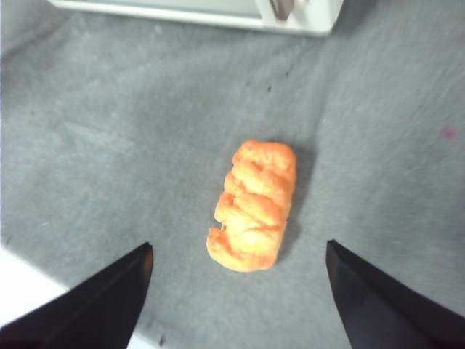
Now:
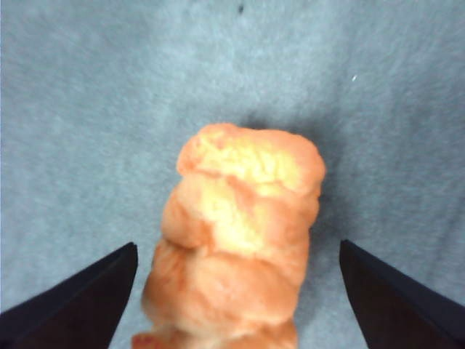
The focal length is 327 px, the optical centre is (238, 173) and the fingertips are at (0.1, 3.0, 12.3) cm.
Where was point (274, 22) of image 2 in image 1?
[285, 94]
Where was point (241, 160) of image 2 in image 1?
[258, 154]
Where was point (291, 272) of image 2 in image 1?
[277, 201]
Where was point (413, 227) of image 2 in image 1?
[351, 194]
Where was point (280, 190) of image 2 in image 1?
[274, 166]
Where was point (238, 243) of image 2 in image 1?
[254, 188]
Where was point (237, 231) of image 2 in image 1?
[254, 183]
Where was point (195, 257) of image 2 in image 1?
[237, 194]
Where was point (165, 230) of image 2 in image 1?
[226, 186]
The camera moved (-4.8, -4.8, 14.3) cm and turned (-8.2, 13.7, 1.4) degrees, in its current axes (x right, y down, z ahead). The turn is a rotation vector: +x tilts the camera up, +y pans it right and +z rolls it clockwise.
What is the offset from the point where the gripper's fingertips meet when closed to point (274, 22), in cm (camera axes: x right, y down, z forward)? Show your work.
Match in image 1: (285, 94)
Lens distortion: small
Corrected for the turn = (285, 94) rotated by (8.2, -13.7, -1.4) degrees = (204, 42)
Disparity in x = 204 - 274 = -70 px
Pixels from centre = 204 - 238 = -34 px
Depth = (focal length * move right - pixels from centre * move ahead) / disparity = (327 * (-4.8) - (-34) * 14.3) / (-70) = (-1569.6 - (-486.2)) / (-70) = -1083.4 / (-70) = 15.5 cm
Right of the camera = (x - centre x) * depth / focal length = (274 - 238) * 15.5 / 327 = 1.7 cm
Down from the camera = (y - centre y) * depth / focal length = (22 - 173) * 15.5 / 327 = -7.2 cm
Offset = (right, down, depth) - fingertips = (1.7, -7.2, 15.5) - (0.1, 3.0, 12.3) = (1.6, -10.2, 3.2) cm
Between the fingers? no
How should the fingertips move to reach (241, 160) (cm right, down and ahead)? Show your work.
Match in image 1: (258, 154)
Lens distortion: small
Corrected for the turn = (258, 154) rotated by (8.2, -13.7, -1.4) degrees = (178, 106)
Disparity in x = 178 - 241 = -63 px
Pixels from centre = 178 - 238 = -60 px
Depth = (focal length * move right - pixels from centre * move ahead) / disparity = (327 * (-4.8) - (-60) * 14.3) / (-63) = (-1569.6 - (-858)) / (-63) = -711.6 / (-63) = 11.3 cm
Right of the camera = (x - centre x) * depth / focal length = (241 - 238) * 11.3 / 327 = 0.1 cm
Down from the camera = (y - centre y) * depth / focal length = (160 - 173) * 11.3 / 327 = -0.4 cm
Offset = (right, down, depth) - fingertips = (0.1, -0.4, 11.3) - (0.1, 3.0, 12.3) = (0.0, -3.4, -1.0) cm
Between the fingers? no
